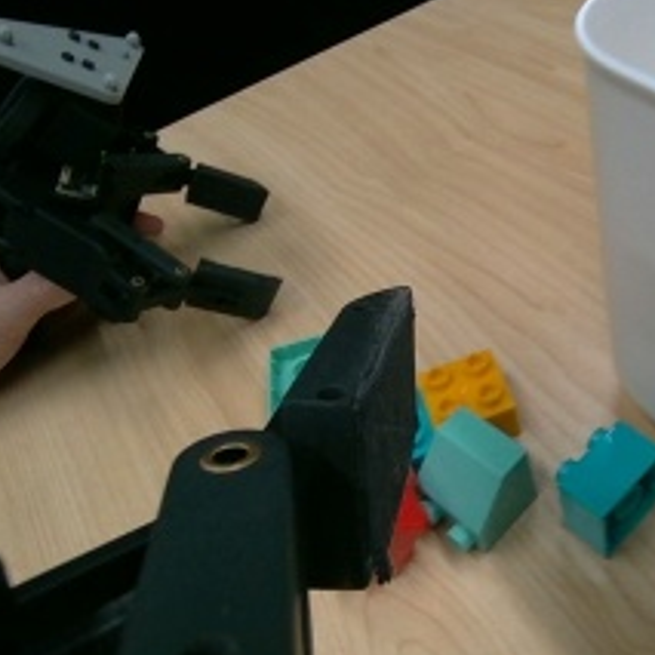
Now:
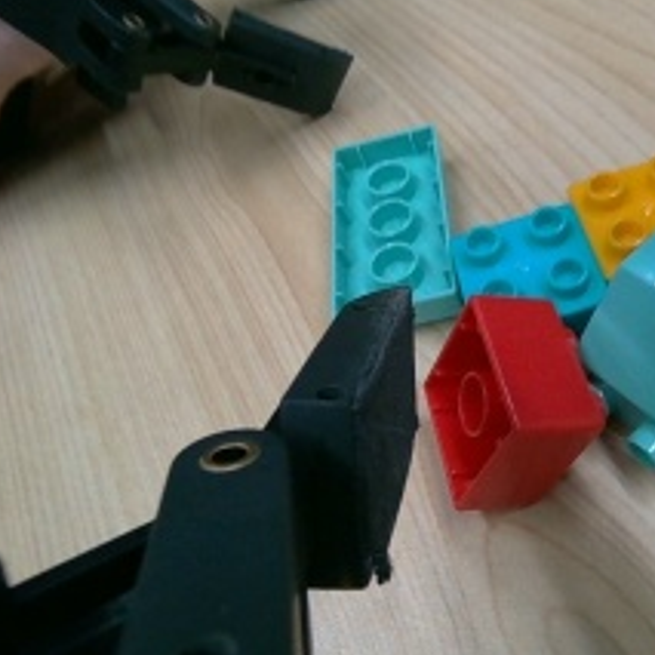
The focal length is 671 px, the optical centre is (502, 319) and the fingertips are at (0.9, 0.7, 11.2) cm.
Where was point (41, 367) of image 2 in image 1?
[60, 512]
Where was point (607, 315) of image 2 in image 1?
[432, 458]
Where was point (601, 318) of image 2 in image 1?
[429, 460]
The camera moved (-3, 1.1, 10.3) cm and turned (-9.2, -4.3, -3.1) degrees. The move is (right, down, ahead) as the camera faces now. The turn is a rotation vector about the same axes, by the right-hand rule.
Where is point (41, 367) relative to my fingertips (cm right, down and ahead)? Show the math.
In image 1: (60, 512)
Lens distortion: small
Without the rotation = (60, 512) rotated by (9.2, 4.3, 3.1) degrees = (134, 373)
Disparity in x = 134 - 41 = 93 px
Pixels from centre = 134 - 502 = -368 px
Depth = (focal length * move right - pixels from centre * move ahead) / disparity = (671 * (-3) - (-368) * 10.3) / 93 = (-2013 - (-3790.4)) / 93 = 1777.4 / 93 = 19.1 cm
Right of the camera ~ -13.3 cm
Down from the camera ~ 1.4 cm
From the fingertips = (right, down, depth) - fingertips = (-13.3, 1.4, 19.1) - (0.9, 0.7, 11.2) = (-14.2, 0.7, 7.9) cm
Between the fingers? no
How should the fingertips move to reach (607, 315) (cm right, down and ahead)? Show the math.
In image 1: (432, 458)
Lens distortion: small
Without the rotation = (432, 458) rotated by (9.2, 4.3, 3.1) degrees = (479, 345)
Disparity in x = 479 - 607 = -128 px
Pixels from centre = 479 - 502 = -23 px
Depth = (focal length * move right - pixels from centre * move ahead) / disparity = (671 * (-3) - (-23) * 10.3) / (-128) = (-2013 - (-236.9)) / (-128) = -1776.1 / (-128) = 13.9 cm
Right of the camera = (x - centre x) * depth / focal length = (607 - 502) * 13.9 / 671 = 2.2 cm
Down from the camera = (y - centre y) * depth / focal length = (315 - 319) * 13.9 / 671 = -0.1 cm
From the fingertips = (right, down, depth) - fingertips = (2.2, -0.1, 13.9) - (0.9, 0.7, 11.2) = (1.3, -0.8, 2.7) cm
Between the fingers? no
